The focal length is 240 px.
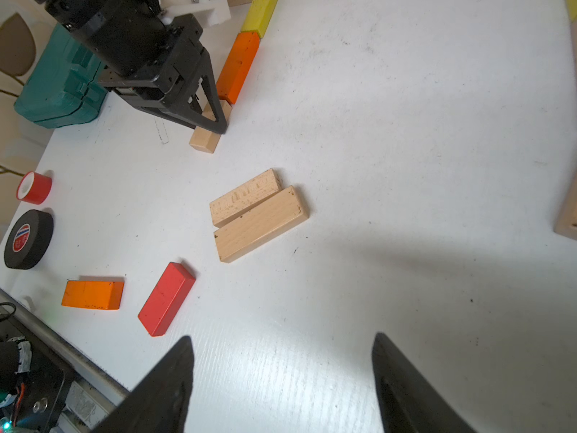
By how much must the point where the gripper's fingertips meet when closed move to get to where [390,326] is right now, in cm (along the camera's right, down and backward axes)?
(7.6, 2.3, -8.1)

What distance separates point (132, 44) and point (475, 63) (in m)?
0.283

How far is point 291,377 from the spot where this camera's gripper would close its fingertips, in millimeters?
114

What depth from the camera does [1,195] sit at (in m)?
0.472

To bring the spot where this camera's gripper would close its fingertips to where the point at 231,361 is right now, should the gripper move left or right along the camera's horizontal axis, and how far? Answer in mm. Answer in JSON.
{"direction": "left", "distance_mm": 44}

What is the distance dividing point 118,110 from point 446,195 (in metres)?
0.488

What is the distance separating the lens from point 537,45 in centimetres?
19.6

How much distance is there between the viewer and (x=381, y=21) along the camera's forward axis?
255mm

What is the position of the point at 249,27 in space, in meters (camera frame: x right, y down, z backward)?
(-0.052, -0.229, -0.310)

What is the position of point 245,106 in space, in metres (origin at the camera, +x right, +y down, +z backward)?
(-0.053, -0.125, -0.291)

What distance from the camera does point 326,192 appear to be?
0.222 meters

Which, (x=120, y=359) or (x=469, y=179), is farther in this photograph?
(x=120, y=359)

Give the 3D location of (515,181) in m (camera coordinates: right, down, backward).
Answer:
(0.155, -0.022, -0.176)

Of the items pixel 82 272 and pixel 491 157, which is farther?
pixel 82 272

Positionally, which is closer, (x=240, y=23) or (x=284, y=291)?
(x=284, y=291)

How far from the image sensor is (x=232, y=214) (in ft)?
0.770

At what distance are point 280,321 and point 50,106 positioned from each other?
0.507 meters

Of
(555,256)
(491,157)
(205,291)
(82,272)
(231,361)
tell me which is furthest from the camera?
(82,272)

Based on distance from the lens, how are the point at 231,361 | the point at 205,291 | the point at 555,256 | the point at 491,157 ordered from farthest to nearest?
the point at 205,291 > the point at 231,361 > the point at 491,157 > the point at 555,256

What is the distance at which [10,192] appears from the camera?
48.2 cm

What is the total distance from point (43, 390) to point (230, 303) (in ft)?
0.840

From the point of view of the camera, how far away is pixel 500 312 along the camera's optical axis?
0.159 meters

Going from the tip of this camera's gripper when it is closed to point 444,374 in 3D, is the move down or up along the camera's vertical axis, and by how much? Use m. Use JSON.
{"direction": "down", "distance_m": 0.043}

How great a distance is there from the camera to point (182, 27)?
204 mm

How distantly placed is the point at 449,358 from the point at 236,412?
0.161m

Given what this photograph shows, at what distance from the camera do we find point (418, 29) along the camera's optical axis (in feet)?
0.778

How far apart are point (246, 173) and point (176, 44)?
0.121 metres
